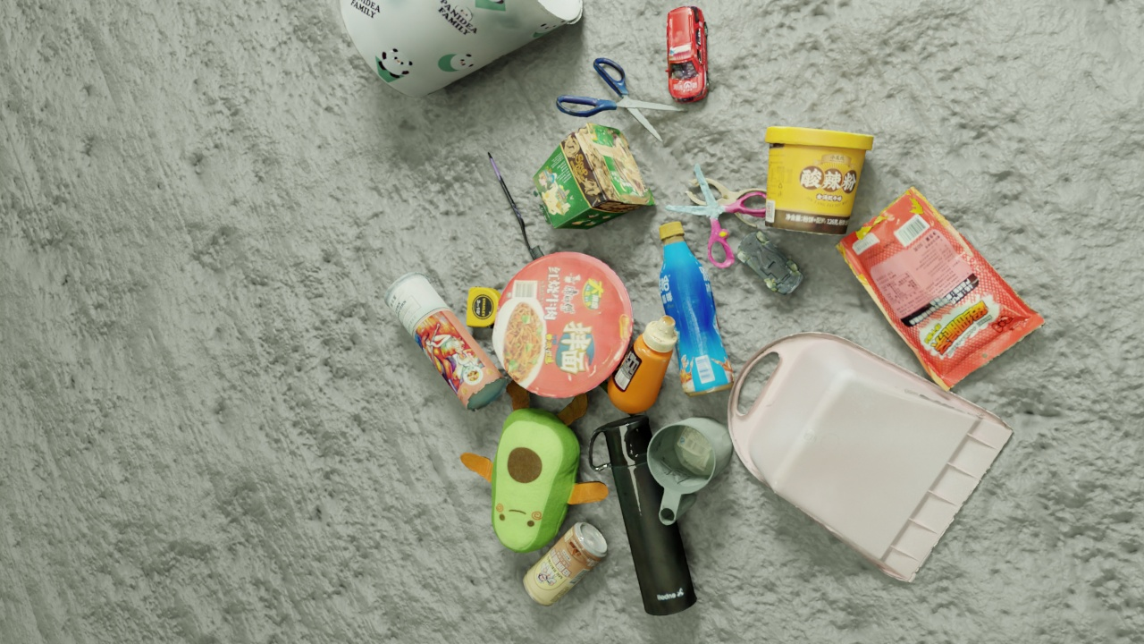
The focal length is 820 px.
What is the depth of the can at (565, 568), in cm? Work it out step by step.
Edges: (531, 598), (599, 531)
Real span parallel to the image plane: about 12.9 cm
Span in pixels = sqrt((599 - 531)^2 + (598 - 531)^2) = 95 px
Depth = focal length * real span / span in pixels = 820 * 12.9 / 95 = 111.3 cm
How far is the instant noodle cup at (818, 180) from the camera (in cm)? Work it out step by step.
Edges: (764, 139), (873, 139)
Real span parallel to the image plane: about 12.6 cm
Span in pixels = 873 - 764 = 109 px
Depth = focal length * real span / span in pixels = 820 * 12.6 / 109 = 94.8 cm
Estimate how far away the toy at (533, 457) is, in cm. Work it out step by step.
Edges: (516, 383), (516, 552)
Real span parallel to the image plane: about 22.9 cm
Span in pixels = 552 - 383 = 169 px
Depth = focal length * real span / span in pixels = 820 * 22.9 / 169 = 111.1 cm
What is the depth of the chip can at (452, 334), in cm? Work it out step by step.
Edges: (398, 278), (493, 401)
Real span parallel to the image plane: about 22.0 cm
Span in pixels = sqrt((493 - 398)^2 + (401 - 278)^2) = 155 px
Depth = focal length * real span / span in pixels = 820 * 22.0 / 155 = 116.4 cm
